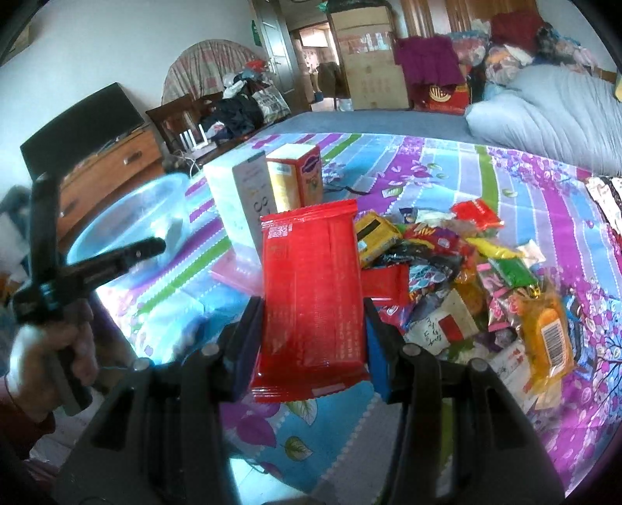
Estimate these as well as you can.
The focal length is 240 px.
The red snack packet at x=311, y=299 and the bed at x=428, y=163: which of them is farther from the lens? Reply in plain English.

The bed sits farther back.

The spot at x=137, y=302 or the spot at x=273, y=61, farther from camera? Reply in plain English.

Probably the spot at x=273, y=61.

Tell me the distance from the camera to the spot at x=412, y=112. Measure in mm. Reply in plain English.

Roughly 1012 mm.

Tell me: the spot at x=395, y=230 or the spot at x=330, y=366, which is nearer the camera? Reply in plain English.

Looks like the spot at x=330, y=366.

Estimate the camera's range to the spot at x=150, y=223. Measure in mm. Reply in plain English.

Looks like 370 mm.

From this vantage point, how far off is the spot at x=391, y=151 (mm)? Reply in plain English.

Close to 651 mm.

